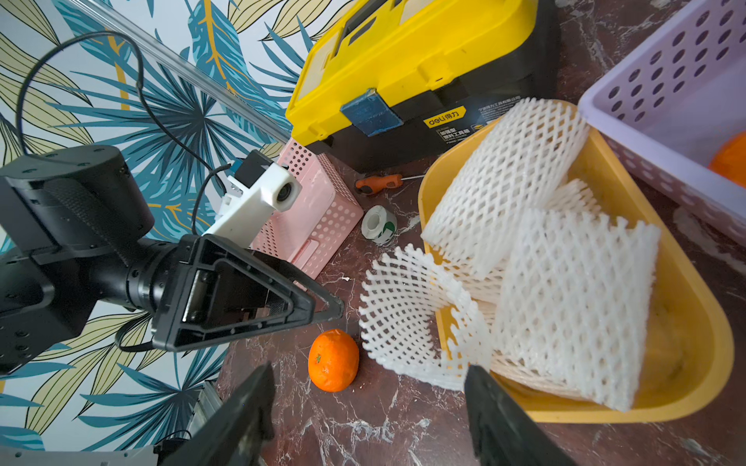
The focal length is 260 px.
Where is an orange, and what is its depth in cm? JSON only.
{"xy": [335, 353], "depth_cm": 34.8}
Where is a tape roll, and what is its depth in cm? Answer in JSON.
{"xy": [379, 220], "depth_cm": 42.6}
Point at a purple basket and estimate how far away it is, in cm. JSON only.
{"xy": [666, 104], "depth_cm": 22.2}
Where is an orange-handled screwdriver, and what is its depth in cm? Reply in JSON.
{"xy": [371, 185], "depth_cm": 46.1}
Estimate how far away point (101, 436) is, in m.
0.587
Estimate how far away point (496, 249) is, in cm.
19.1
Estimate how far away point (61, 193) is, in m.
0.161
